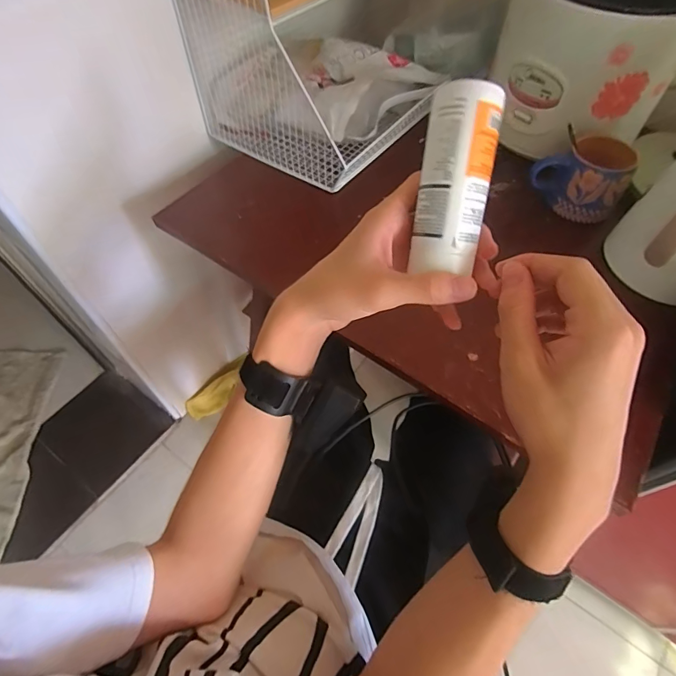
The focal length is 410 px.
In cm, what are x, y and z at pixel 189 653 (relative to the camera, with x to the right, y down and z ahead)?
(-11.5, 24.3, 31.9)

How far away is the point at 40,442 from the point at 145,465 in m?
0.272

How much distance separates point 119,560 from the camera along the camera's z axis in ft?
1.000

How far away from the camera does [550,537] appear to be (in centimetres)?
23.7

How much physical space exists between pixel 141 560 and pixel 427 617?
21.5cm

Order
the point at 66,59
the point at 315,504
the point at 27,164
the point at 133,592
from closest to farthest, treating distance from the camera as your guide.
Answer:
the point at 133,592, the point at 315,504, the point at 66,59, the point at 27,164

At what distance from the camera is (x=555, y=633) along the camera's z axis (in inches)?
33.46

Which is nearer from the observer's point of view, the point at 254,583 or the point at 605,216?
the point at 254,583

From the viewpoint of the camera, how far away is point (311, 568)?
39.0cm

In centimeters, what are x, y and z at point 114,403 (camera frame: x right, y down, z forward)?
(-60.7, 17.7, 112.2)

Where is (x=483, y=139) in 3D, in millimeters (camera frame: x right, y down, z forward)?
(92, -126, 262)

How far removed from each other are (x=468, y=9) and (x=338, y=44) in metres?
0.243

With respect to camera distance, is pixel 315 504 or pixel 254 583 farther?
pixel 315 504

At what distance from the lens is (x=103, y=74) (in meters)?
0.541

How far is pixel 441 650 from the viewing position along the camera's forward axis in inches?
10.96

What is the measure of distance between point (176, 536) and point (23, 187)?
0.525 m

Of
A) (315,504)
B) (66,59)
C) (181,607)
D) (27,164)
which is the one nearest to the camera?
(181,607)

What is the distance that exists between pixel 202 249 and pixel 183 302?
0.357 meters

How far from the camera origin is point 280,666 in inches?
13.11

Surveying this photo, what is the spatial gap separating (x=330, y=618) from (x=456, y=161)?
1.257ft

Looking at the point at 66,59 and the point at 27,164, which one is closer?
the point at 66,59

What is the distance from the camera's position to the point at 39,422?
1.079 meters

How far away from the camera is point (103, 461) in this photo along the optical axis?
3.402 ft
